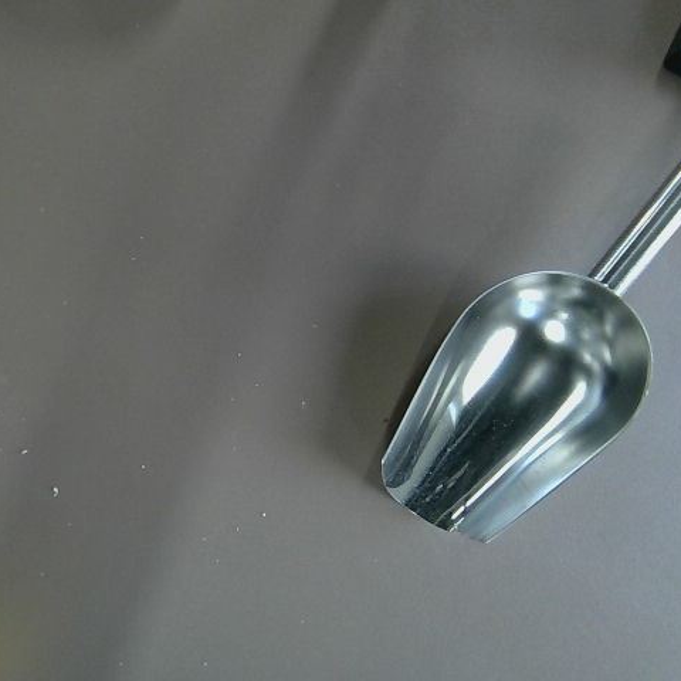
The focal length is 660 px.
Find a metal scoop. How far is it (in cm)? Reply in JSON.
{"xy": [538, 376], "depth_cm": 33.4}
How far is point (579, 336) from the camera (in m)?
0.327
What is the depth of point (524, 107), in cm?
35.6
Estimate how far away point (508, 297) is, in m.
0.323
